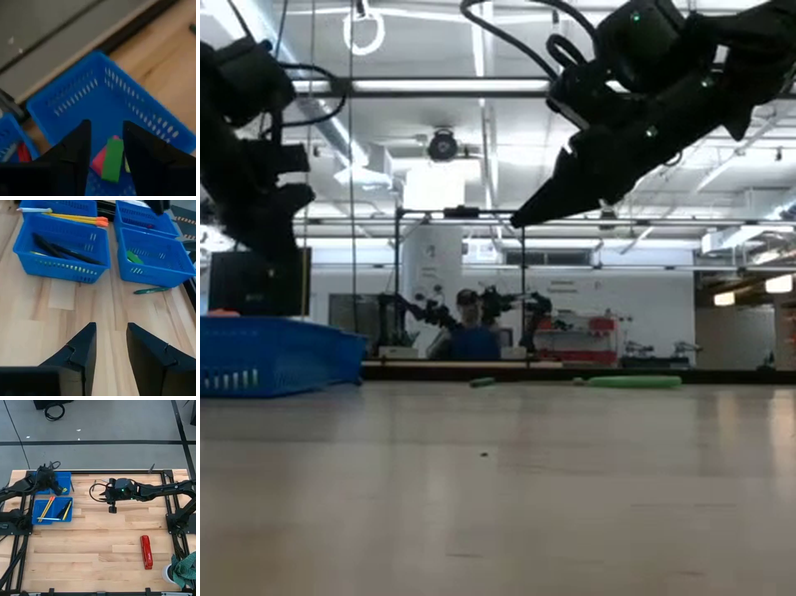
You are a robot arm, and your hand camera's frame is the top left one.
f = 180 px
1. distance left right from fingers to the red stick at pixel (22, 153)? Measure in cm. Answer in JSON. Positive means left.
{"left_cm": 10}
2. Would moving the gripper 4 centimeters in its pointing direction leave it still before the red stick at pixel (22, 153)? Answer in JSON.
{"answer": true}
